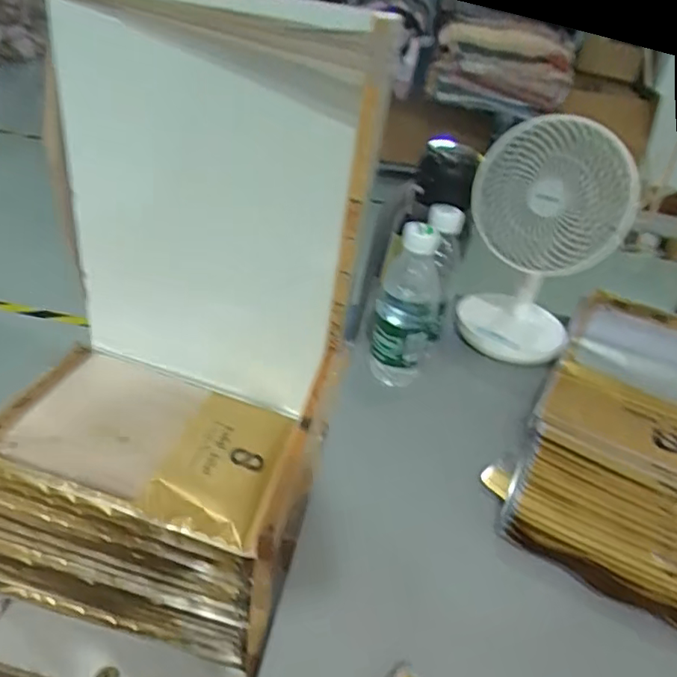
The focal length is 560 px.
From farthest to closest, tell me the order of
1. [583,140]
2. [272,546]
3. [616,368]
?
[616,368]
[583,140]
[272,546]

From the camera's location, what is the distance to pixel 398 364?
60.5 centimetres

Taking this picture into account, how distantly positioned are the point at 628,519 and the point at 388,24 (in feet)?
1.56

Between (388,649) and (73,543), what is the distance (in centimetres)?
39.5

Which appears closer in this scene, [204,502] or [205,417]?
[204,502]

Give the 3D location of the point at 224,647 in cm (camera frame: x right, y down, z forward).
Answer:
(-13.8, 37.5, 68.2)

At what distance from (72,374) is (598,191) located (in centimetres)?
66.1

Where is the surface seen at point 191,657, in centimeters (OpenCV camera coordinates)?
(-18.5, 40.4, 71.1)

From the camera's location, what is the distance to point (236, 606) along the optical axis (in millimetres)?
638

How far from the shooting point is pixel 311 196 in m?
0.86

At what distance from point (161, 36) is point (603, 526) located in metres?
0.60

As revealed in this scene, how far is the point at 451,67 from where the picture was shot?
255.9cm

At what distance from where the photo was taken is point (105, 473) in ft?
2.01

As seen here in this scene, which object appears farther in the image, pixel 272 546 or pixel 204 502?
pixel 204 502

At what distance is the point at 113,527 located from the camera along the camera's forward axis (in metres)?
0.61

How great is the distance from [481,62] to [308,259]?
6.160ft

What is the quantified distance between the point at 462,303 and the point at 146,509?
1.491 ft

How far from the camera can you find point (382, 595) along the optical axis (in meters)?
0.45

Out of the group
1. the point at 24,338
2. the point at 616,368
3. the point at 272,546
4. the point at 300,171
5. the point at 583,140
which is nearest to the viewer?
the point at 272,546

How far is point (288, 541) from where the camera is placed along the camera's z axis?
0.46m

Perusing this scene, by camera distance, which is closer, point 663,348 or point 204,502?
point 204,502

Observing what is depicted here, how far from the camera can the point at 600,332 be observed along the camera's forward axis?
0.72m

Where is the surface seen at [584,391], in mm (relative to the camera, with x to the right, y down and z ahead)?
(270, 58, 617)
